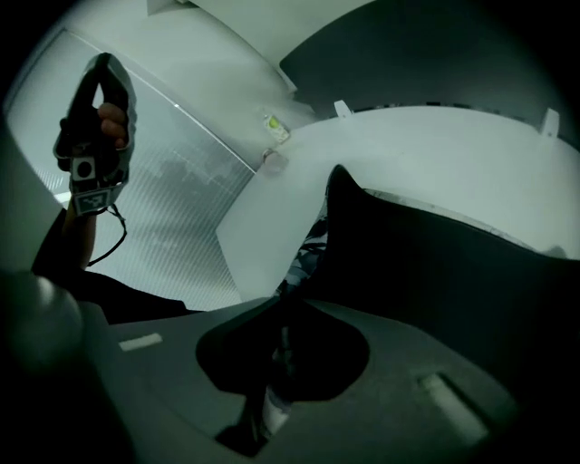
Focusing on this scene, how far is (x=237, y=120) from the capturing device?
48.8 centimetres

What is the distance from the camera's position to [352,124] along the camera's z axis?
0.278 meters

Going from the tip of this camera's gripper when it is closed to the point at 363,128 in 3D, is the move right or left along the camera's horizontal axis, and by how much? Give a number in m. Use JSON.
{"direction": "right", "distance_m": 0.182}

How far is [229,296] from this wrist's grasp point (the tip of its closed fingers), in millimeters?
741

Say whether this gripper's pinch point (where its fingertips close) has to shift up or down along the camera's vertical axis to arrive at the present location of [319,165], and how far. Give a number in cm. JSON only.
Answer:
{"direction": "up", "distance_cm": 19.4}

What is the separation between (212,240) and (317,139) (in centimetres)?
58.3

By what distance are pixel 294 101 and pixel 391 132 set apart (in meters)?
0.589

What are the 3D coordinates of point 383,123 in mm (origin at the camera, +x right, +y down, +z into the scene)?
(207, -227, 213)

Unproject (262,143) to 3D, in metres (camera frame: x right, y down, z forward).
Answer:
(-0.114, -0.396, 0.567)

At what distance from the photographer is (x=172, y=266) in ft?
1.726

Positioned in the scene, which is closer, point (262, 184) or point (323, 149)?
point (323, 149)

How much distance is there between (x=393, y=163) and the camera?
167mm

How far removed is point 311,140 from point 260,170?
0.758 ft

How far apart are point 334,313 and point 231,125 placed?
0.702 meters

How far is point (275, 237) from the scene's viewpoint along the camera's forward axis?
259mm

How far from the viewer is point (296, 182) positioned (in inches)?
11.89

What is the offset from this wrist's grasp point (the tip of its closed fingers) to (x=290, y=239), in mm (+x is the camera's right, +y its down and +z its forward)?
(13, -35, 126)

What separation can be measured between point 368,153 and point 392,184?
9.1cm

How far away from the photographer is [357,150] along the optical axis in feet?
0.747

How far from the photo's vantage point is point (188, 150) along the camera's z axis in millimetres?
448

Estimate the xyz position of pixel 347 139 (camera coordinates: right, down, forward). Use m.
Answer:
(0.137, -0.205, 0.263)

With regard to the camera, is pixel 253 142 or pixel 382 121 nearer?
pixel 382 121

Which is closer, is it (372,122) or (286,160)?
(372,122)

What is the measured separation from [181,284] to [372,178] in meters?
0.838

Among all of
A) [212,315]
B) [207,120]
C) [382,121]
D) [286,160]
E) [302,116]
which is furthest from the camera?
[302,116]

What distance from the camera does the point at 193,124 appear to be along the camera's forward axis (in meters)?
0.419

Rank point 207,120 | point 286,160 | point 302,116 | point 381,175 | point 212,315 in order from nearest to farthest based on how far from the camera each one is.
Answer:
point 212,315 → point 381,175 → point 286,160 → point 207,120 → point 302,116
